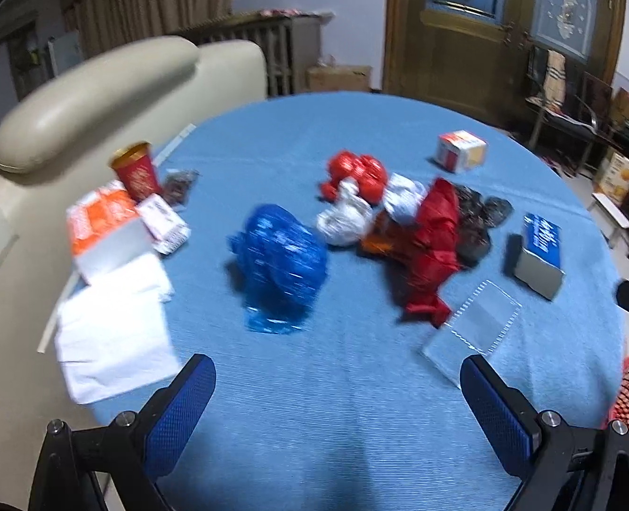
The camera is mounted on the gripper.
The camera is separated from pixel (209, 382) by 10.0 centimeters.
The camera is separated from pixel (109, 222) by 24.6 centimeters.
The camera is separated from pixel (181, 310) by 25.9 centimeters.
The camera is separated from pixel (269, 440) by 17.7 centimeters.
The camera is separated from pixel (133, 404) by 19.2 centimeters.
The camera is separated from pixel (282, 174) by 41.0 centimeters.
